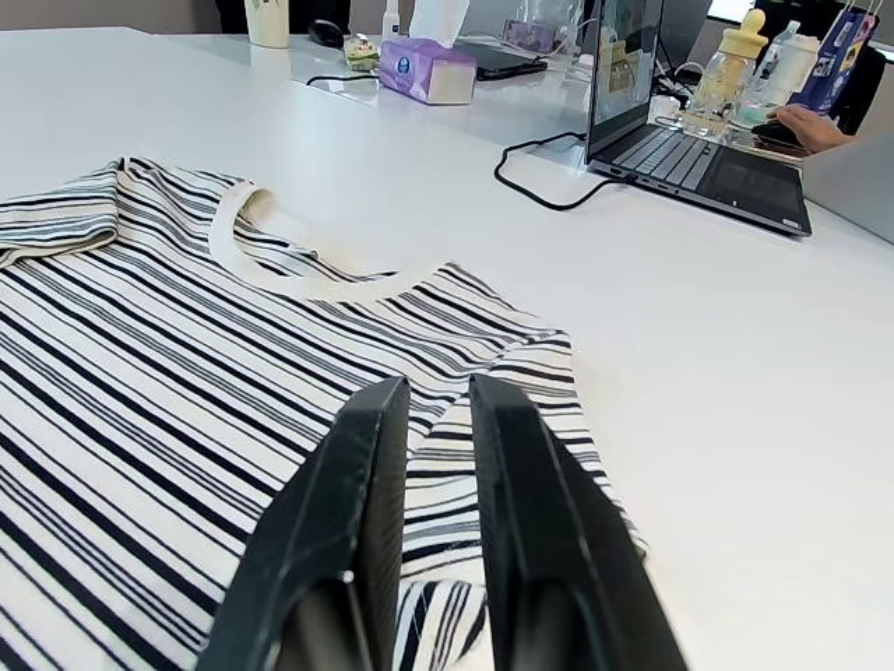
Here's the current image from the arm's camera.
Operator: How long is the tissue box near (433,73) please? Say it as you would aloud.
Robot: fifteen centimetres
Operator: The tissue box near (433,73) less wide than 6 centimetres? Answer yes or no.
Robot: no
